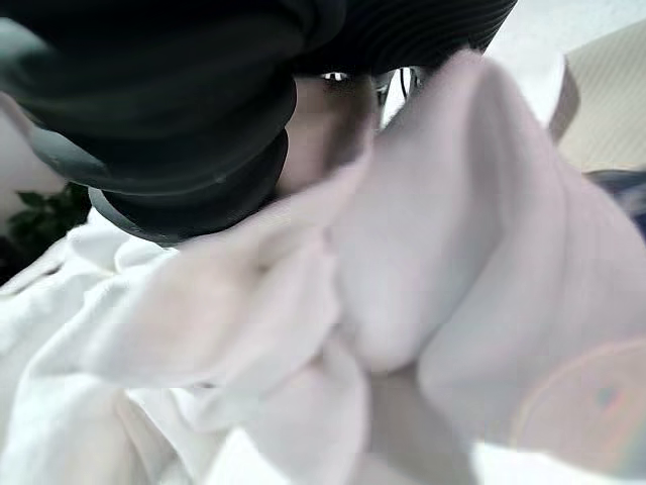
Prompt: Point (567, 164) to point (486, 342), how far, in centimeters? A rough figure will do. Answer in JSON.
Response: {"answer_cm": 4}

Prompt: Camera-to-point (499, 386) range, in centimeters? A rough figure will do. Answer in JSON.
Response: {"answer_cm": 7}

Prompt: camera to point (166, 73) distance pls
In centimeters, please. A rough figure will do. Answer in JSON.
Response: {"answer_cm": 6}

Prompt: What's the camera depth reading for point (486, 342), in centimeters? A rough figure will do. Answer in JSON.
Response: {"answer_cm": 8}

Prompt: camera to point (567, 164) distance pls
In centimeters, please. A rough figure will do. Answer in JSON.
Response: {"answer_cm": 6}

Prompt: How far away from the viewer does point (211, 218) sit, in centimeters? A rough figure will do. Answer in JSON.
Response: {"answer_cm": 6}

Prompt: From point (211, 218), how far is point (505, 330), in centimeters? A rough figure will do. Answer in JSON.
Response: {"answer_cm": 7}

